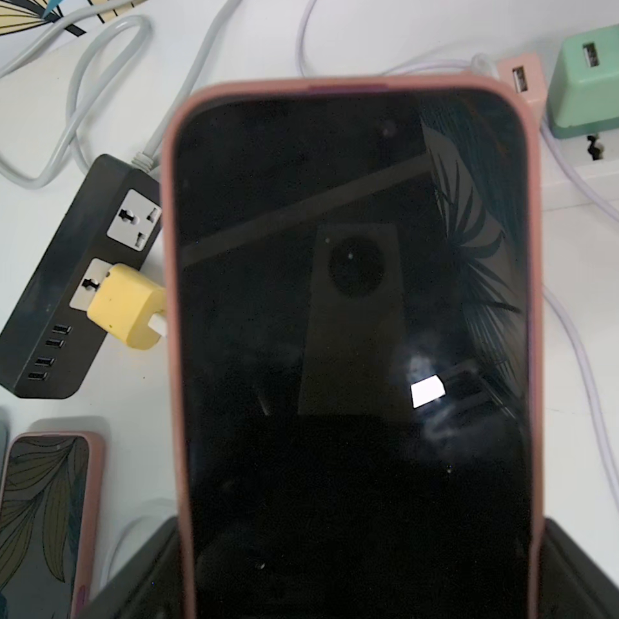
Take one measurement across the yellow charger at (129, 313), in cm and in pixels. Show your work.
True span: about 4.1 cm
Opposite edges: (114, 335), (152, 281)
Apparent span = sqrt((152 - 114)^2 + (335 - 281)^2) = 66 px
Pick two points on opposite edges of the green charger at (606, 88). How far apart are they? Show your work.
True span: about 4.8 cm
Opposite edges: (594, 29), (615, 128)
Apparent span = sqrt((615 - 594)^2 + (128 - 29)^2) = 101 px
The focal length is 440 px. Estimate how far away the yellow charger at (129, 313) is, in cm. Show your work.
Distance from the camera = focal length * true span / apparent span = 440 * 4.1 / 66 = 27.3 cm
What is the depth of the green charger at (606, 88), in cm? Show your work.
Distance from the camera = focal length * true span / apparent span = 440 * 4.8 / 101 = 20.9 cm
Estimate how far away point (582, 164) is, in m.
0.232
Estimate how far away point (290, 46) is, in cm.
34.2
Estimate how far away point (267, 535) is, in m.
0.084
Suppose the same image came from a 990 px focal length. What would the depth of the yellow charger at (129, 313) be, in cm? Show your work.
Distance from the camera = focal length * true span / apparent span = 990 * 4.1 / 66 = 61.5 cm
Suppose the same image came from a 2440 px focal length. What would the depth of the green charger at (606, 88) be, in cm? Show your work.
Distance from the camera = focal length * true span / apparent span = 2440 * 4.8 / 101 = 116.0 cm
